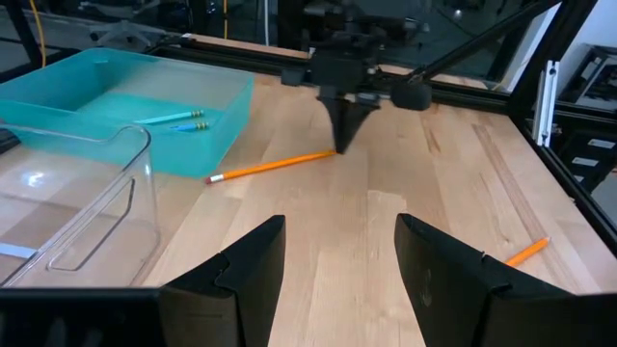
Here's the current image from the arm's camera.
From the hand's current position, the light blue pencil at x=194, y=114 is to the left.
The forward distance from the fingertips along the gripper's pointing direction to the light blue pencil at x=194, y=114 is thirty-seven centimetres.
